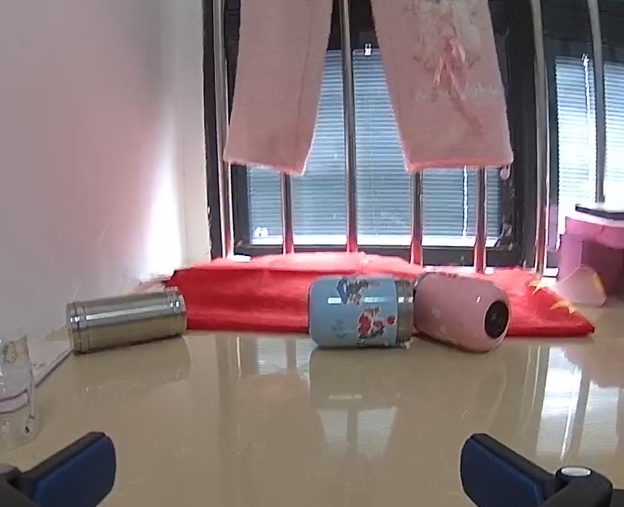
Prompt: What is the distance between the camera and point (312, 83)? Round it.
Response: The camera is 93 centimeters from point (312, 83).

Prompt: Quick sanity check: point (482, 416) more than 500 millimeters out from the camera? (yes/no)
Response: no

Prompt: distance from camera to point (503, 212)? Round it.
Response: Somewhere near 107 centimeters.

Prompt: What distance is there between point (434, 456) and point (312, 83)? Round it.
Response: Roughly 74 centimeters in a straight line.

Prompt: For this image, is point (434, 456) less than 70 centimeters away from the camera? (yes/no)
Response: yes

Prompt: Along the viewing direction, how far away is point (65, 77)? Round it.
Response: It's 71 centimeters away.

